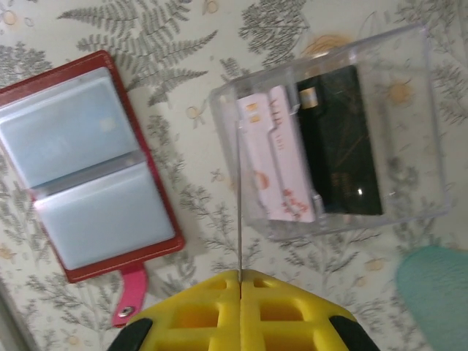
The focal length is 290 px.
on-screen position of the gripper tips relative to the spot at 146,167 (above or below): Below.
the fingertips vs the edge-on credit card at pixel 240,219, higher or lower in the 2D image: Lower.
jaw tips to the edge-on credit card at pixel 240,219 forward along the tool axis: 11.7 cm.
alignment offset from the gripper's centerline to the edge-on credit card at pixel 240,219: 0.3 cm right, 5.3 cm down.
